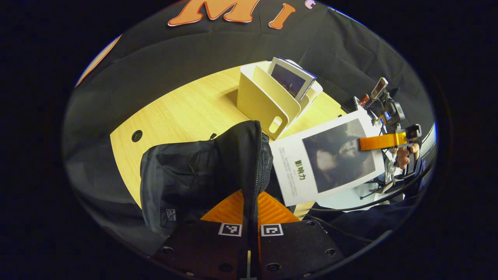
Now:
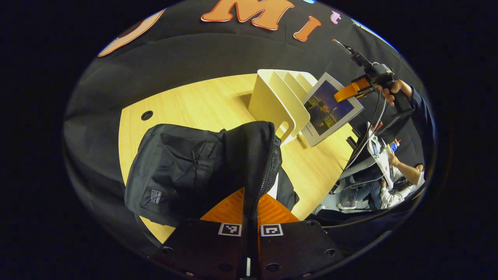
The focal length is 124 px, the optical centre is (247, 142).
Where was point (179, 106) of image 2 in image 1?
[166, 118]
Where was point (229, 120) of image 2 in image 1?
[220, 122]
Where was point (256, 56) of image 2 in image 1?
[233, 51]
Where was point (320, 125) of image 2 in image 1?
moved
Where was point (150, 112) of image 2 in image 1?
[139, 132]
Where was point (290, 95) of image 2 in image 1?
[277, 87]
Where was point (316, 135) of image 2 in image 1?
moved
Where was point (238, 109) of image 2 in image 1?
[227, 109]
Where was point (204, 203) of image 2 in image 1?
hidden
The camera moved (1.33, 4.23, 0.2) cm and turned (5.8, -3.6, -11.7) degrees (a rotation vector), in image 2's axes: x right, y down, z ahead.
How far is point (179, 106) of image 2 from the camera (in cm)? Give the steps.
In image 1: (166, 118)
Lens distortion: too large to triangulate
Estimated depth ≈ 44.6 cm
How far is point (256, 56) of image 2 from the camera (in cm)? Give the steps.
In image 1: (233, 51)
Lens distortion: too large to triangulate
Estimated depth ≈ 53.1 cm
